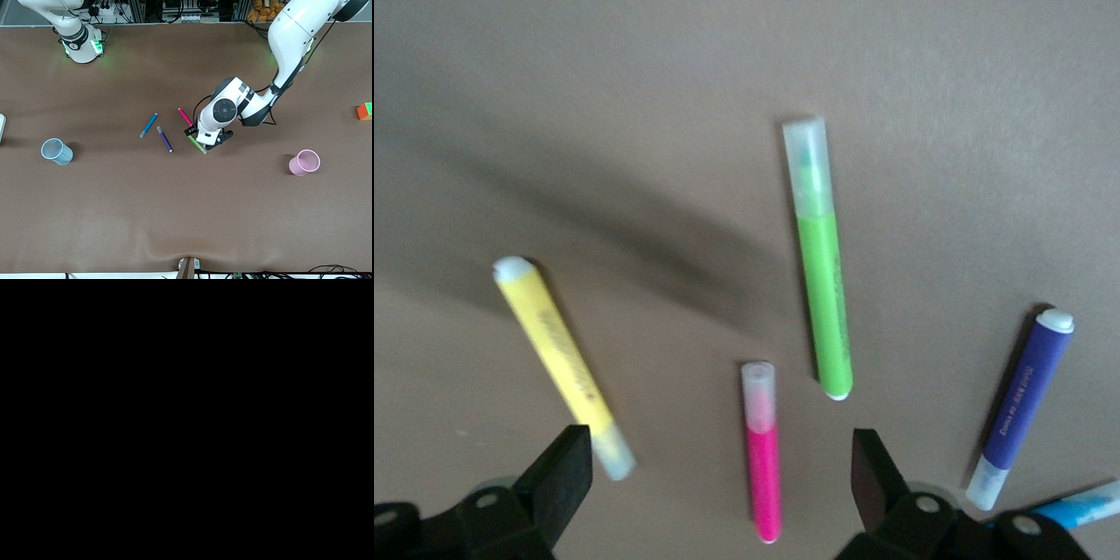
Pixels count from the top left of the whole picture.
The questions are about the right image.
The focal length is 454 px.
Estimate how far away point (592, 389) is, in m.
0.222
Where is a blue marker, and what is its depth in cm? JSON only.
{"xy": [1086, 509], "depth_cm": 27.1}
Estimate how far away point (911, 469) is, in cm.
26.2
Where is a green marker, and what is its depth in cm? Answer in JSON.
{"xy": [823, 276], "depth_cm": 18.6}
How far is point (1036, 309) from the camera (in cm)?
20.9
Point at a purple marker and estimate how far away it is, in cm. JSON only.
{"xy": [1018, 408], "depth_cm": 22.6}
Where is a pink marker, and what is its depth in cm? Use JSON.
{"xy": [762, 469], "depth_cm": 24.5}
